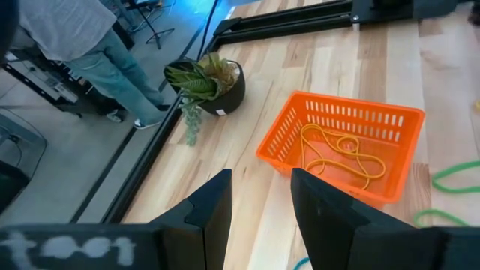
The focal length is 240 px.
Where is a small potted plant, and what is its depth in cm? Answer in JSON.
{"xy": [207, 79], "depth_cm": 37.4}
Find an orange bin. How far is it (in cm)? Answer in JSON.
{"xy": [384, 124], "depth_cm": 28.7}
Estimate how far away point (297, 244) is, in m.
0.271
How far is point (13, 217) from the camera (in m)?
1.933
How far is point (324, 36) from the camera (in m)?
0.479
